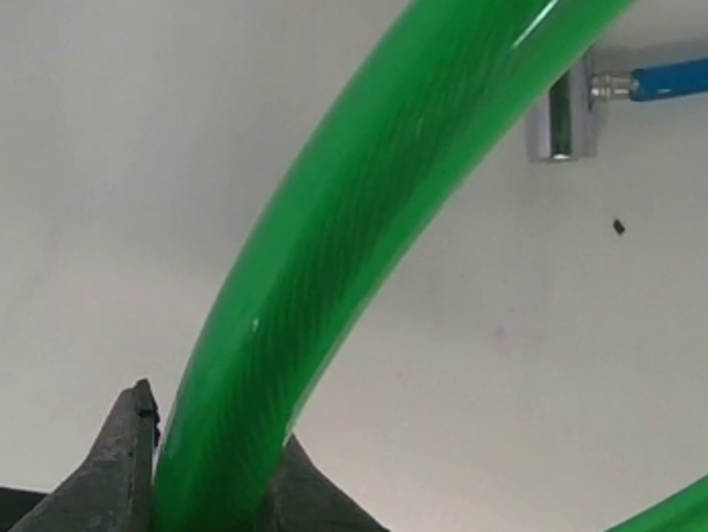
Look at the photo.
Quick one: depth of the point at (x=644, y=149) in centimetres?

35.4

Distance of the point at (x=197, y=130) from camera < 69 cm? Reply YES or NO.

YES

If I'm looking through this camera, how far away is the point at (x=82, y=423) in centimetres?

42.5

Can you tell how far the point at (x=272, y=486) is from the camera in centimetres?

9.9

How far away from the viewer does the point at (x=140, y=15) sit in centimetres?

40.3

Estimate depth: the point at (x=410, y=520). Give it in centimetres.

38.5

